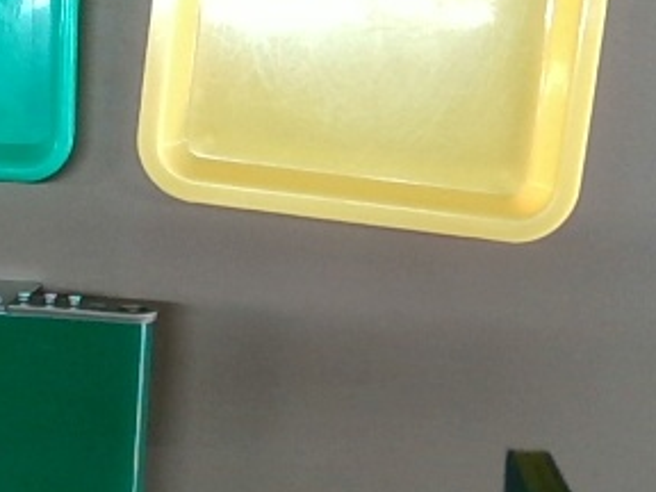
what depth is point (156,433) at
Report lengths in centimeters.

58.0

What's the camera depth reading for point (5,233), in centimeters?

55.7

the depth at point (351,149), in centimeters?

54.7

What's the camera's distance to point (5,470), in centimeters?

51.0

